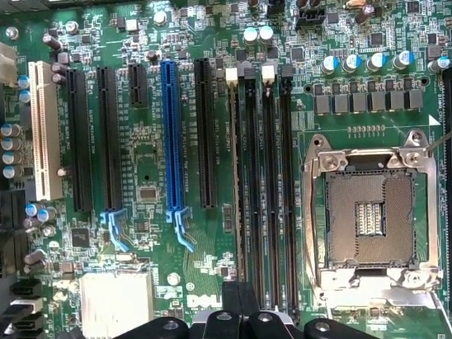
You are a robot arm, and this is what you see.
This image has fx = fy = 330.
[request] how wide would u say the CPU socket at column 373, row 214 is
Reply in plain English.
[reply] My estimate is 7.8 cm.
